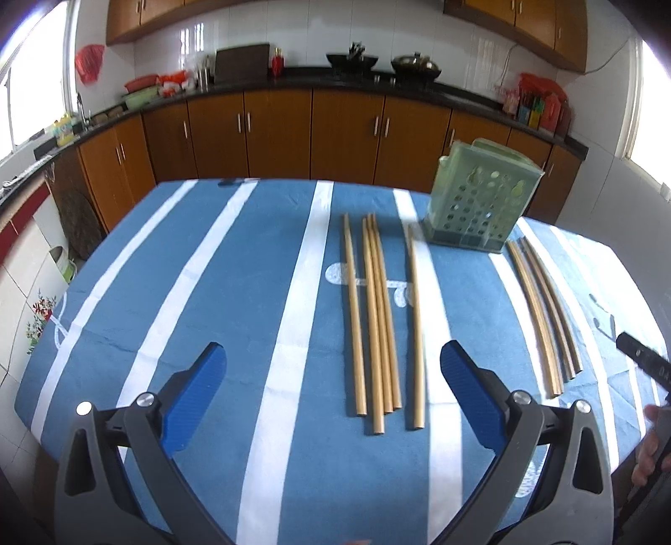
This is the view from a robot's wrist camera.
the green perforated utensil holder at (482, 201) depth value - 26.6cm.
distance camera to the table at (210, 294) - 23.6cm.
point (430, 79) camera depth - 112.4cm.
